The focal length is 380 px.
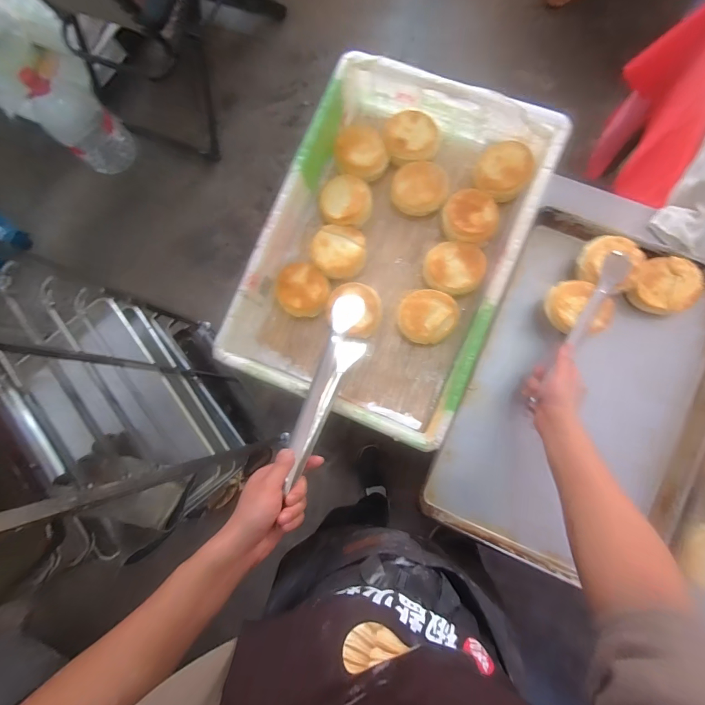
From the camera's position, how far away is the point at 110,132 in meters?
1.630

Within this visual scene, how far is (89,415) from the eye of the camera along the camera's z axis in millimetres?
862

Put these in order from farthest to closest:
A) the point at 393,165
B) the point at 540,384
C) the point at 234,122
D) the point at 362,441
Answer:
the point at 234,122 → the point at 362,441 → the point at 393,165 → the point at 540,384

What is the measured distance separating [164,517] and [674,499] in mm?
1022

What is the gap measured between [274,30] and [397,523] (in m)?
2.091

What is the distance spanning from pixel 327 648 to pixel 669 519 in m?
0.625

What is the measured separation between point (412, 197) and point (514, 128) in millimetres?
206

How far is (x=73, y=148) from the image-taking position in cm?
161.9

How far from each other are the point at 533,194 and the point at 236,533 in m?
0.662

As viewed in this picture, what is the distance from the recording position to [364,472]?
152.3cm

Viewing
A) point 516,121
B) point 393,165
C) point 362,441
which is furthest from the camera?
point 362,441

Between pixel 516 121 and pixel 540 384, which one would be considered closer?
pixel 540 384

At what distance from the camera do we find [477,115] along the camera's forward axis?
68.7 centimetres

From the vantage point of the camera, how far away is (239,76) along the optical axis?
1.589 m

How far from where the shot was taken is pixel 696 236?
69.4 cm

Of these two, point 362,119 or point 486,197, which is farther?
point 362,119

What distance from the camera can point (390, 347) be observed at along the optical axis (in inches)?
28.19

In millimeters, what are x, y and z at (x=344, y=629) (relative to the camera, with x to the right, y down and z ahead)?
(-8, 265, 351)

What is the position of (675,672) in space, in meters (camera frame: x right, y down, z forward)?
(0.250, 0.248, 0.273)

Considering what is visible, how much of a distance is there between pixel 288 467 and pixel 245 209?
5.258ft

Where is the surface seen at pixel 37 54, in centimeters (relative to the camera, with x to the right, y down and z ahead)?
(-119.3, -112.7, 153.1)

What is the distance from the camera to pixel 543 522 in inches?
27.11

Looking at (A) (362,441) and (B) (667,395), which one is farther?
(A) (362,441)
